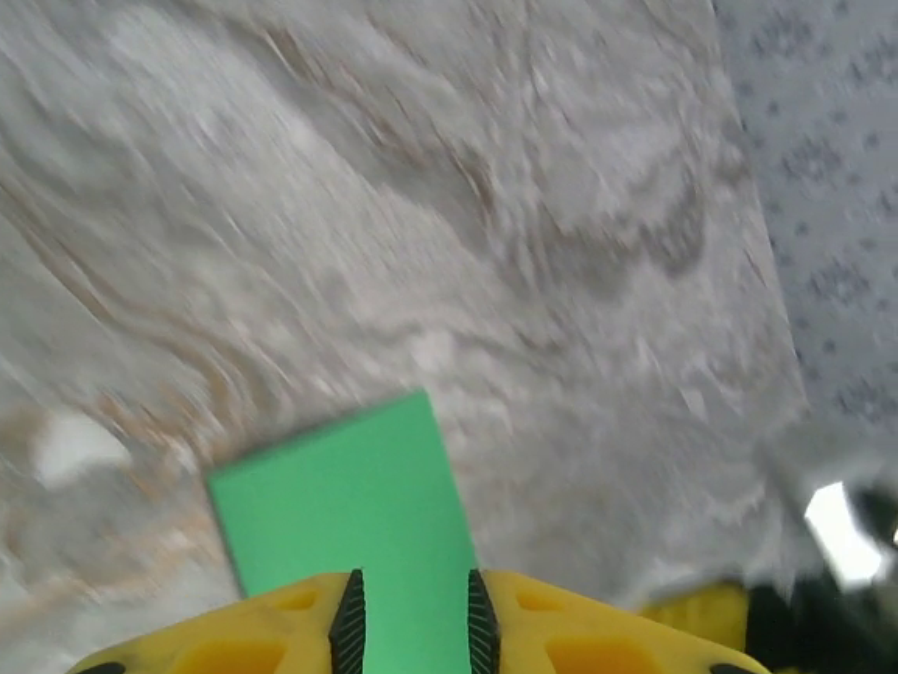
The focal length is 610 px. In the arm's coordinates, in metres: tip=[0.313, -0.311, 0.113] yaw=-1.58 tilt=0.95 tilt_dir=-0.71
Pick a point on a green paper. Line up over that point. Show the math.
Green paper: at (360, 494)
Spot straight below the gripper: (171, 565)
Offset right in the image ≈ 0.064 m
Offset up in the image ≈ 0.022 m
Image right, in the arm's axes = (cos(yaw), sin(yaw)) = (cos(-1.58), sin(-1.58)) = (-0.009, -1.000)
Image up, in the arm's axes = (-sin(yaw), cos(yaw)) = (1.000, -0.009)
Move = offset right × image right + offset up × image up = 0.064 × (-0.009, -1.000) + 0.022 × (1.000, -0.009) = (0.021, -0.064) m
Goal = tip + move = (0.313, -0.311) + (0.021, -0.064) = (0.334, -0.375) m
Length of the move = √(0.021² + (-0.064)²) = 0.067 m
Lined up before moving (within 0.02 m)? 0.067 ≥ 0.02, so no
